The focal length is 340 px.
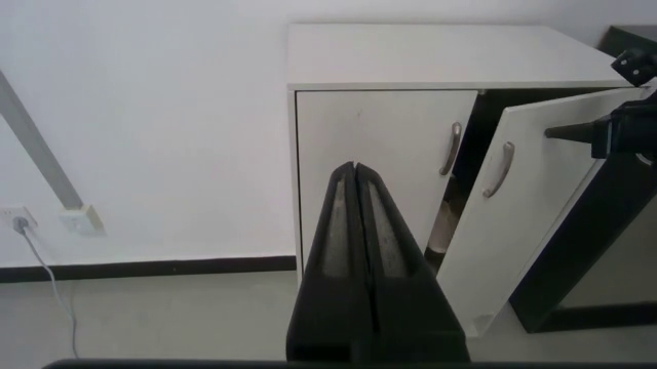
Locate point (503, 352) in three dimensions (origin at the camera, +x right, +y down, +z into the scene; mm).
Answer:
(556, 518, 1064)

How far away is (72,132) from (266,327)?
758 millimetres

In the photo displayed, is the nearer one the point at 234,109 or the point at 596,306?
the point at 234,109

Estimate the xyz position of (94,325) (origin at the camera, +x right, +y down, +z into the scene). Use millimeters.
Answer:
(-731, 431, 1057)

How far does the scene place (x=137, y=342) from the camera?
1.027 m

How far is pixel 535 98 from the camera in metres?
0.527

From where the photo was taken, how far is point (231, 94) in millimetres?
784

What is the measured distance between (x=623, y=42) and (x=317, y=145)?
2.400ft

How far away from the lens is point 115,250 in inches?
42.82

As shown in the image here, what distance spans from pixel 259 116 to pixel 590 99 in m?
0.649

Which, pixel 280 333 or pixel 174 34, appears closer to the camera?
pixel 174 34

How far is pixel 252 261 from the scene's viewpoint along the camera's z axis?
3.819 feet

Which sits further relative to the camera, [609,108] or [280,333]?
[280,333]

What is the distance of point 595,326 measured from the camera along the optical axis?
3.676 ft

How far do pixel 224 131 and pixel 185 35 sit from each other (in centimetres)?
23.1

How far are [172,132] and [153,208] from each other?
277 mm

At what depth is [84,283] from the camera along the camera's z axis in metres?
1.146

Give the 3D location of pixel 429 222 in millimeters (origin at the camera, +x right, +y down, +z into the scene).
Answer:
(205, 69, 679)

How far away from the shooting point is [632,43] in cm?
71.5

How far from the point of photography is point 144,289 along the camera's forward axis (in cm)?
113.5

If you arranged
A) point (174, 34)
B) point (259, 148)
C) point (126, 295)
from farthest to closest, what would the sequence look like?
point (126, 295)
point (259, 148)
point (174, 34)

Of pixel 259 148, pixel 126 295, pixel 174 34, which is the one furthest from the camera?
pixel 126 295

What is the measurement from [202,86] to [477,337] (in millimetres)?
1093
